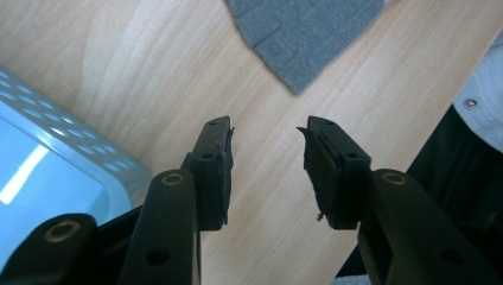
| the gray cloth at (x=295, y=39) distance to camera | 19cm |
